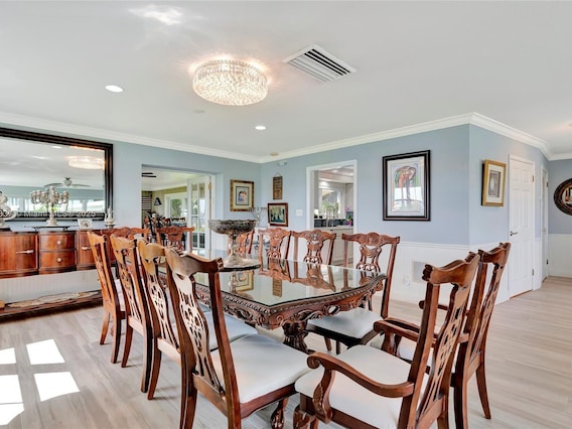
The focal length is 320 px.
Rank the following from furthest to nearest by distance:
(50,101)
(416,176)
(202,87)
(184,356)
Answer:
(416,176) > (50,101) > (202,87) > (184,356)

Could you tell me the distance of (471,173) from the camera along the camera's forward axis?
3.75 m

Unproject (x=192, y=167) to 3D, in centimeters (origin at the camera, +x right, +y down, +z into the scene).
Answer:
(-157, -79, 539)

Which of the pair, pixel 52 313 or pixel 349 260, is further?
pixel 349 260

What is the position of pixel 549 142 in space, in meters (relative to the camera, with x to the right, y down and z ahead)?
(4.17, -1.14, 5.01)

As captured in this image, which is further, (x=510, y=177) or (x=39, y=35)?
(x=510, y=177)

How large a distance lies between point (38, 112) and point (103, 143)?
849mm

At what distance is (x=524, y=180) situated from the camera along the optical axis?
4.70 m

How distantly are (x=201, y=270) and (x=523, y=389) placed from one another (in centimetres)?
232

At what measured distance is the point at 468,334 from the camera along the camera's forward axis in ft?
4.60

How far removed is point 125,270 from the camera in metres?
2.12

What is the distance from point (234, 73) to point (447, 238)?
10.3 ft

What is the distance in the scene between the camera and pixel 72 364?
8.05 feet

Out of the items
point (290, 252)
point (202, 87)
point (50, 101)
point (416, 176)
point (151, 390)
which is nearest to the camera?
point (151, 390)

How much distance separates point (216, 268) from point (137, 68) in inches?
83.2

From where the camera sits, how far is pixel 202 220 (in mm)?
6396

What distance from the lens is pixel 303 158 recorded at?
572cm

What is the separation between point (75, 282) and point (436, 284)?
470cm

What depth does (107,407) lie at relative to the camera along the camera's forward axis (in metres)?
1.91

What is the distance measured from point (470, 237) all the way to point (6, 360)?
4637 millimetres

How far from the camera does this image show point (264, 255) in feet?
11.6

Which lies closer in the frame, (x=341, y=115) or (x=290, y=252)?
(x=341, y=115)

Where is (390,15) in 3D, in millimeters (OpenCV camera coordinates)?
(603, -1150, 1839)
